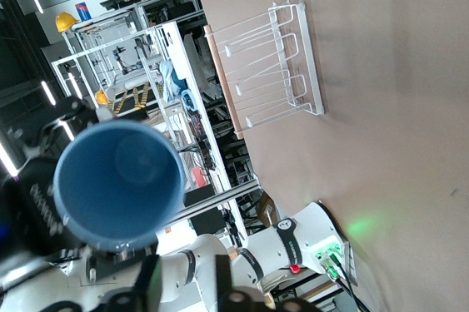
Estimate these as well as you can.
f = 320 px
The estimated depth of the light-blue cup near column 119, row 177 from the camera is 22.6 cm.
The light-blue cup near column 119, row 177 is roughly 7.6 cm across.
